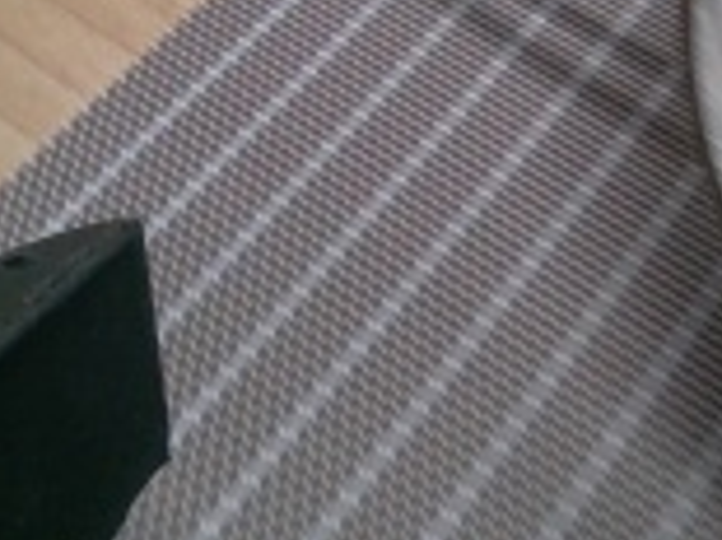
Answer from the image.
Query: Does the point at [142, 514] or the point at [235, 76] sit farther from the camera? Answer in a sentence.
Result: From the camera's viewpoint, the farther of the point at [142, 514] and the point at [235, 76] is the point at [235, 76].
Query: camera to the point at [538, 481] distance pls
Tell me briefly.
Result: The point at [538, 481] lies at roughly 14.1cm from the camera.
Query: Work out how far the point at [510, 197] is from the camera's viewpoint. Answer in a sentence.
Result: The estimated depth of the point at [510, 197] from the camera is 15.9cm.
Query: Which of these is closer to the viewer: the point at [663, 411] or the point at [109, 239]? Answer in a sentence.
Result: Between the point at [663, 411] and the point at [109, 239], the one closer to the camera is the point at [109, 239].
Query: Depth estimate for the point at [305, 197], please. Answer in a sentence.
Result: Seen from the camera, the point at [305, 197] lies at a depth of 16.4cm.
